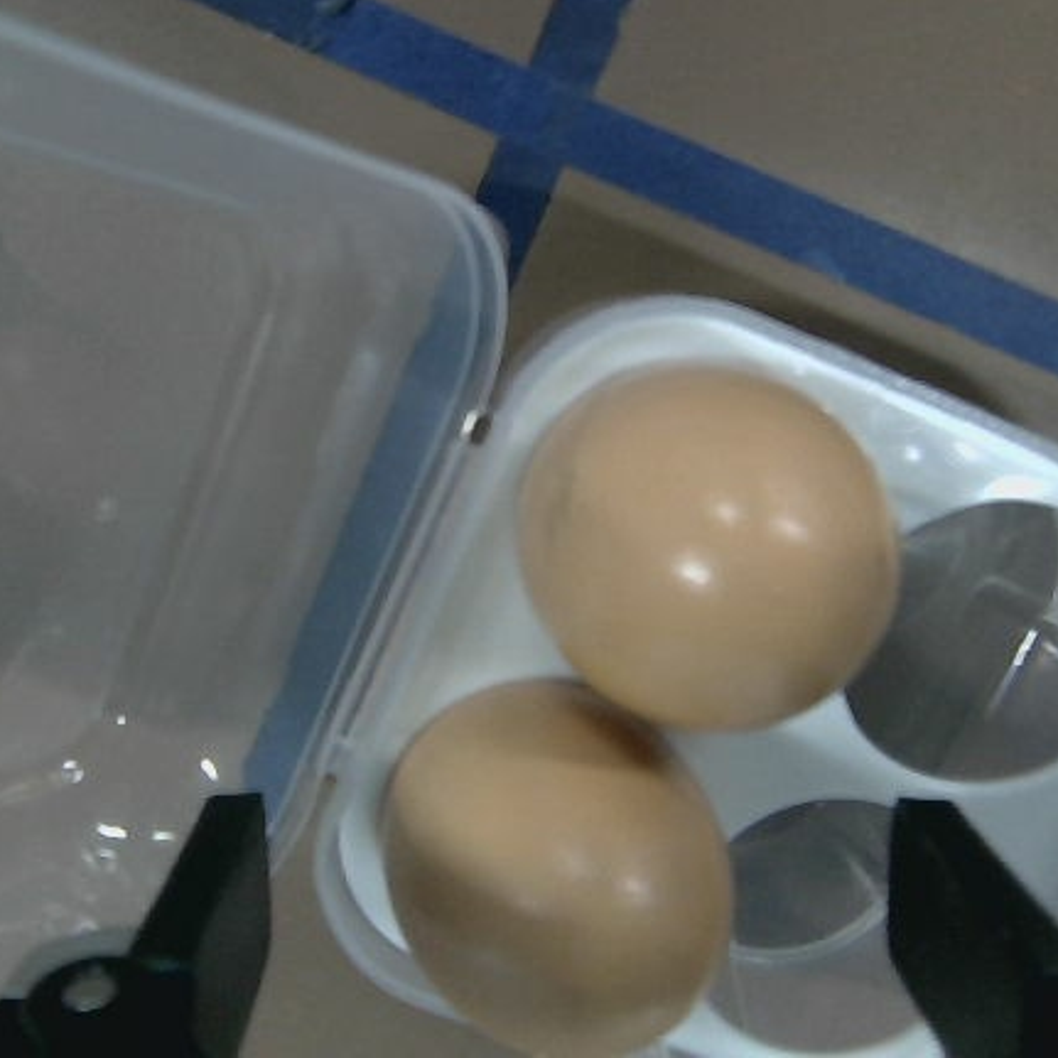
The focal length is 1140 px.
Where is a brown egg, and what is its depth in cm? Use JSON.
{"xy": [556, 850], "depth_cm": 12.4}
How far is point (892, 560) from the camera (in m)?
0.117
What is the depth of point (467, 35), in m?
0.159
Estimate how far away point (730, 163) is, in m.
0.163
